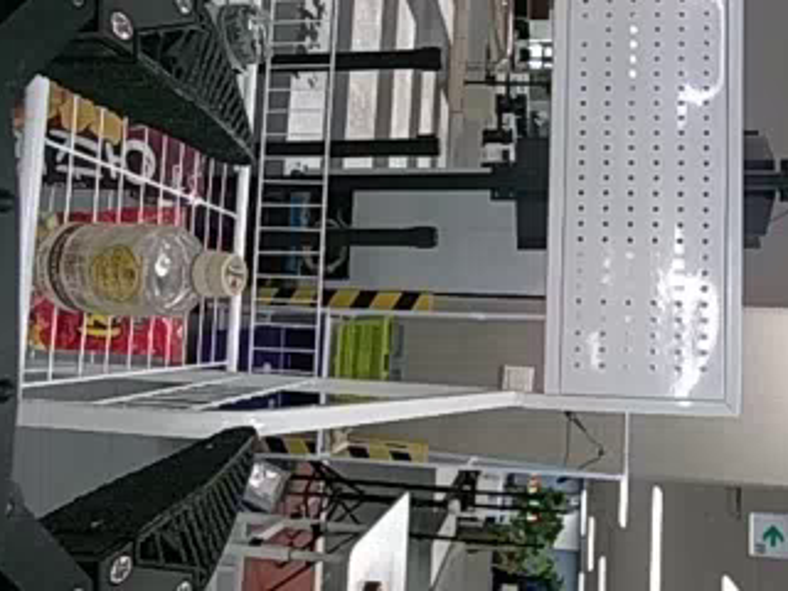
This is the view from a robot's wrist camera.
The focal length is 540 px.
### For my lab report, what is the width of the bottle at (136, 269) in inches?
2.3

